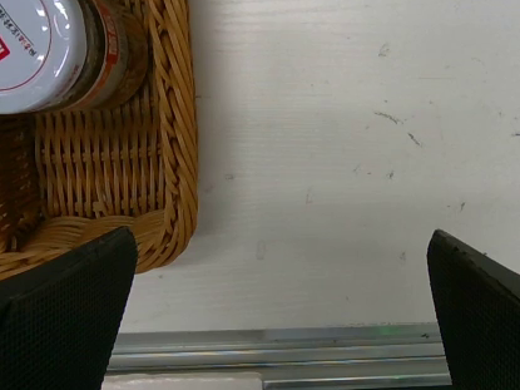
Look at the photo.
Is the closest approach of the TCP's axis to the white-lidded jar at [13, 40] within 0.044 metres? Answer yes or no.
No
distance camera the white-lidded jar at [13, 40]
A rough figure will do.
Approx. 0.18 metres
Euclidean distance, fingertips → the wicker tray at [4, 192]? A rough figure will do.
Approx. 0.18 metres
